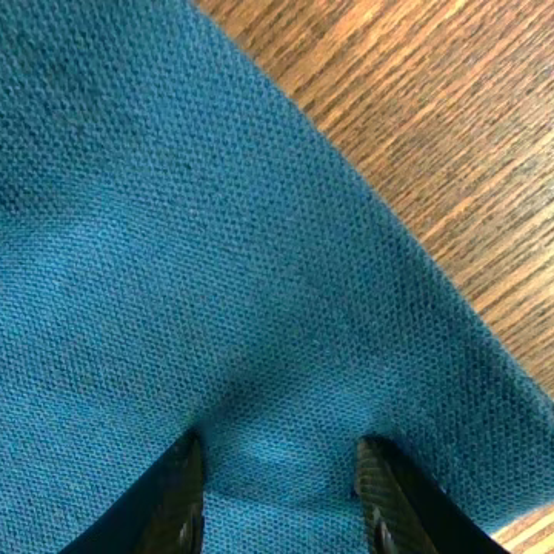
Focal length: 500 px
Compared with the fingertips, the blue cloth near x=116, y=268 sits off to the side by 3.1 cm to the left.
In the end effector frame, the vertical misalignment between the approach axis and the blue cloth is 3.6 cm up.
Measured along the approach axis, the fingertips are short of the blue cloth by 0.8 cm.
